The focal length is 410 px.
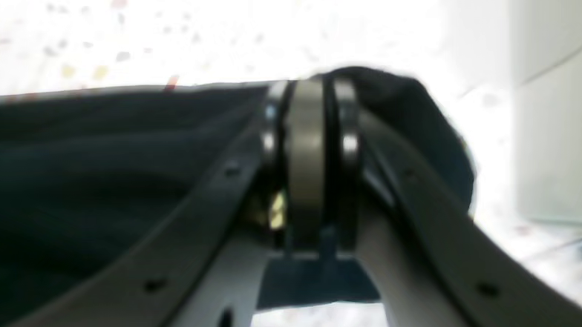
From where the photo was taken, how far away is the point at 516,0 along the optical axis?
12.79 inches

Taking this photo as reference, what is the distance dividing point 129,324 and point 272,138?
0.168ft

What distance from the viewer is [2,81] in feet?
1.098

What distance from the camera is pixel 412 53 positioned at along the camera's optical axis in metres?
0.325

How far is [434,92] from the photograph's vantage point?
0.321 metres

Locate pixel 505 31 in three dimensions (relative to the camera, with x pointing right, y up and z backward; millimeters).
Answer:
(181, 111, -324)

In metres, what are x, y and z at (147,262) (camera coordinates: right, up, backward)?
(-0.022, -0.015, -0.065)

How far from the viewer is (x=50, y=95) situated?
1.078 ft

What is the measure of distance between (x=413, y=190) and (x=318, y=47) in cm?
26.8

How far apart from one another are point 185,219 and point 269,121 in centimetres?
3.2

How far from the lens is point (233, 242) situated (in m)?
0.074

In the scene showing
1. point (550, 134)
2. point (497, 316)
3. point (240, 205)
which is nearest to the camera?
point (497, 316)

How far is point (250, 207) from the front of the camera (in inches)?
3.24

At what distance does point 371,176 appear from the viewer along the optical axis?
0.088 metres

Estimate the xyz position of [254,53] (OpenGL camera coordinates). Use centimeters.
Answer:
(-2.8, 9.0, -33.0)

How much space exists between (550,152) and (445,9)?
0.143 metres

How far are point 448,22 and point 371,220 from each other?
292 mm

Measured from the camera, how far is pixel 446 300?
58 mm

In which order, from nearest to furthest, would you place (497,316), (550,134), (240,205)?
(497,316) → (240,205) → (550,134)

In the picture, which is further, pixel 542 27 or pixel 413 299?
pixel 542 27

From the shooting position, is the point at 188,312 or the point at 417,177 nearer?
the point at 188,312

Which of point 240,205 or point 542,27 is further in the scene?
point 542,27

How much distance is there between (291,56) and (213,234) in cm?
27.6
